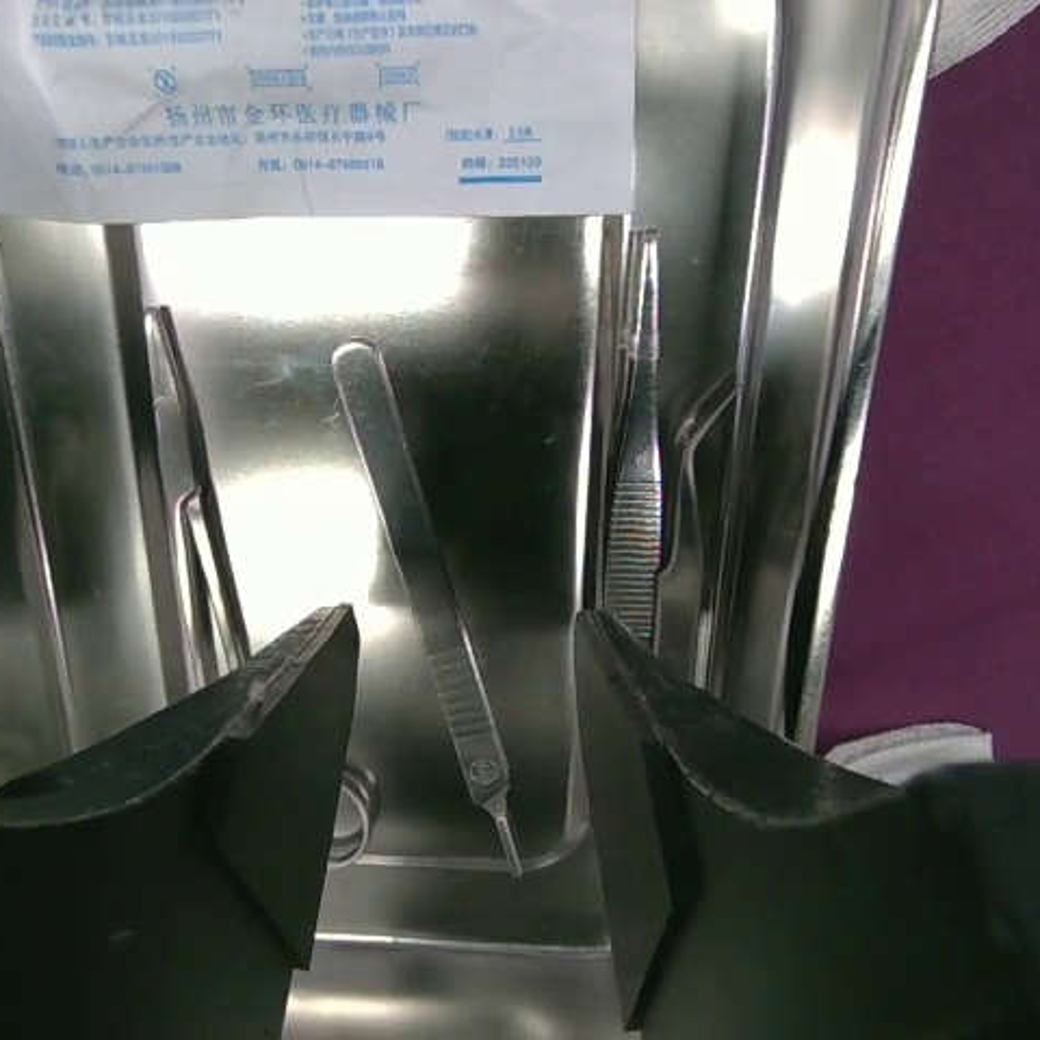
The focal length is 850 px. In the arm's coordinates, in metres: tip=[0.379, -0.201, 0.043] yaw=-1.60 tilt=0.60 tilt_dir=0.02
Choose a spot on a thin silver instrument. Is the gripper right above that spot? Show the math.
Thin silver instrument: at (362, 378)
Going straight down, the gripper lands at: (473, 571)
Gap right in the image ≈ -0.020 m
Gap up in the image ≈ 0.040 m
Image right, in the arm's axes = (cos(yaw), sin(yaw)) = (cos(-1.60), sin(-1.60)) = (-0.029, -1.000)
Image up, in the arm's axes = (-sin(yaw), cos(yaw)) = (1.000, -0.029)
Move = gap right · image right + gap up · image up = -0.020 · (-0.029, -1.000) + 0.040 · (1.000, -0.029) = (0.041, 0.019) m
New position = tip + move = (0.379, -0.201) + (0.041, 0.019) = (0.420, -0.182) m
Length of the move = √(0.041² + 0.019²) = 0.045 m
Lined up (within 0.02 m)? 0.045 ≥ 0.02, so no
